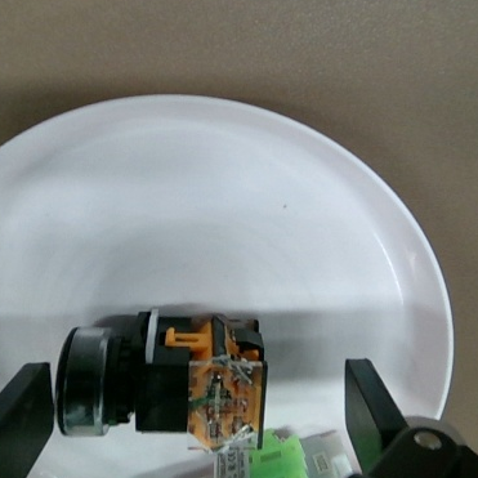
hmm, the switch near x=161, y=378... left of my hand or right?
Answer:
left
